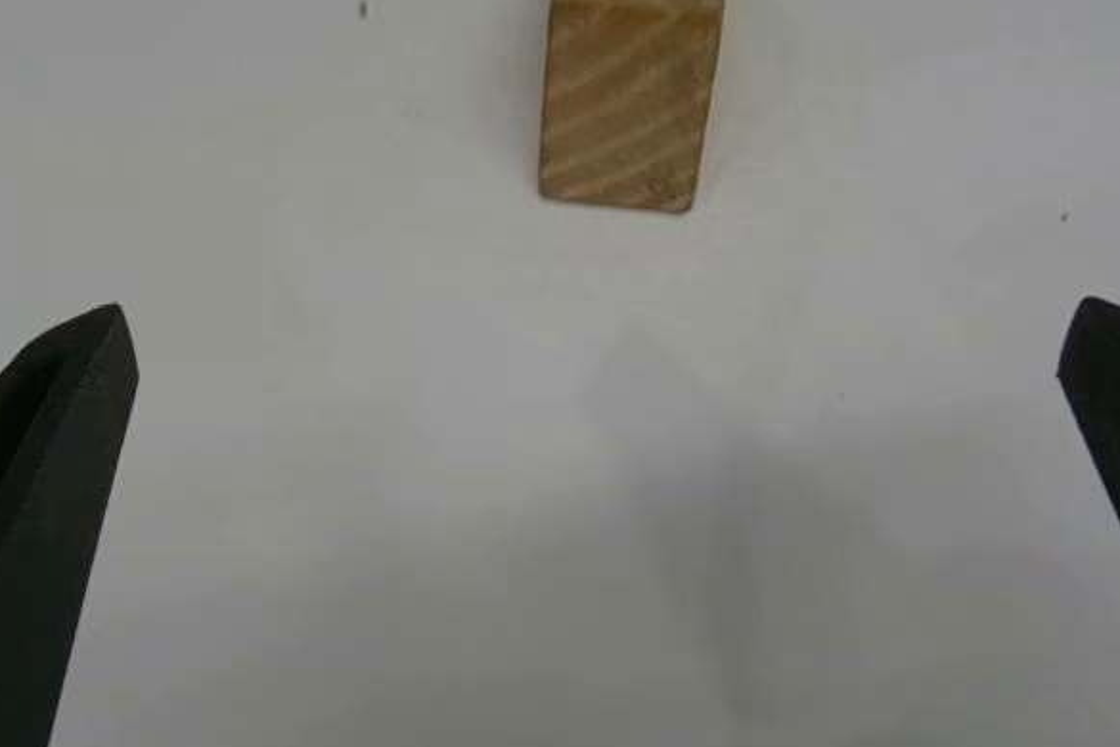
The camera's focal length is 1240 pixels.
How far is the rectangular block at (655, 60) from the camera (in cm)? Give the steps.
Actual span: about 2.4 cm
Edge pixels: (547, 49), (715, 67)
Apparent span = sqrt((715 - 547)^2 + (67 - 49)^2) = 169 px
Distance = focal length * actual span / apparent span = 1240 * 2.4 / 169 = 17.6 cm
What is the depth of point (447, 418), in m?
0.20
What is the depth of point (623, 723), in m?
0.20
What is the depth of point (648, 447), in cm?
19.6
